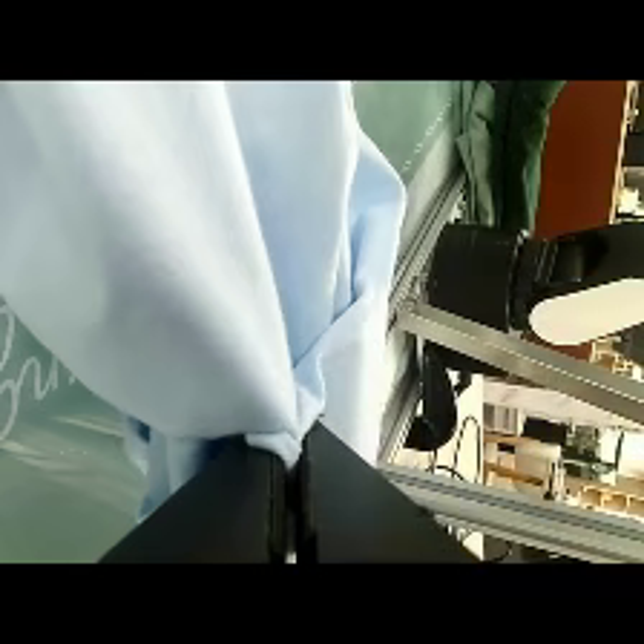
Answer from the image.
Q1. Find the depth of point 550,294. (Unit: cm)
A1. Approximately 56.0 centimetres.

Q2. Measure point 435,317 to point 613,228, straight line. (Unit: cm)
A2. I get 16.0 centimetres.

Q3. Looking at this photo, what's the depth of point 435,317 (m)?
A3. It's about 0.551 metres away.

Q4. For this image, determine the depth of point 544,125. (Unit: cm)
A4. The depth is 67.7 centimetres.

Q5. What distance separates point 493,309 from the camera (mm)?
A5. Estimated at 582 millimetres.

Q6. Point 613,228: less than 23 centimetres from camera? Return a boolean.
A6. false

